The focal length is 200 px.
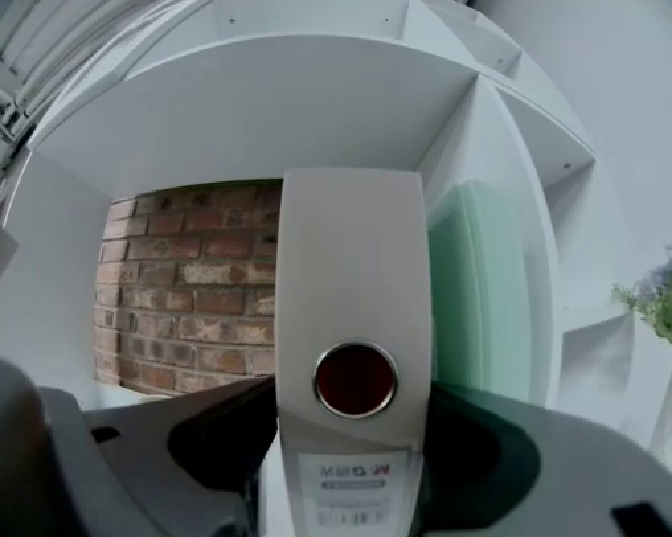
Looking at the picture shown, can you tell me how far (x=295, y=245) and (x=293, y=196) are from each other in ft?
0.064

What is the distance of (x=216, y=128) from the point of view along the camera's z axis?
0.231 meters

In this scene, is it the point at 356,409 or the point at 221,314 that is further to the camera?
the point at 221,314

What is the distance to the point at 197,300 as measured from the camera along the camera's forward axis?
36.9cm

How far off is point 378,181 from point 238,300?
378 mm

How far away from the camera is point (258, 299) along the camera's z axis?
0.376m

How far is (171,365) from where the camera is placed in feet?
1.107

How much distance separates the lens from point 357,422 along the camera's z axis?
58mm

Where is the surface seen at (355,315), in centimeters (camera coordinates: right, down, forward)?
(0.6, 1.6, 6.5)

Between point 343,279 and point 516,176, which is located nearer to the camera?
point 343,279

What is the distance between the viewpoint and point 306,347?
0.210ft

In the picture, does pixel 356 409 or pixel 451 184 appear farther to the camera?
pixel 451 184

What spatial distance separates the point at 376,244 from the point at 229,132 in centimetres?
30.3

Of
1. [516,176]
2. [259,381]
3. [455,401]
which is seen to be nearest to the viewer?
[455,401]

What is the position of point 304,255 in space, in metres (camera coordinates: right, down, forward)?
(-0.011, -0.004, 0.070)

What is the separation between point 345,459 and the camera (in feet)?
0.182

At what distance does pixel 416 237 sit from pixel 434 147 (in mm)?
270

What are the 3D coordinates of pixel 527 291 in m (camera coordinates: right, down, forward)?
(0.146, 0.015, 0.116)

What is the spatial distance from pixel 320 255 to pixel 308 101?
24.1 cm

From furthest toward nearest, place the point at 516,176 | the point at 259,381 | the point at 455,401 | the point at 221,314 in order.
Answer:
the point at 221,314, the point at 516,176, the point at 259,381, the point at 455,401

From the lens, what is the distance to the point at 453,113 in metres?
0.196

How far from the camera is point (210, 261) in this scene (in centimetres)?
38.6

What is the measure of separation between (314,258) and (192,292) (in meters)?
0.425
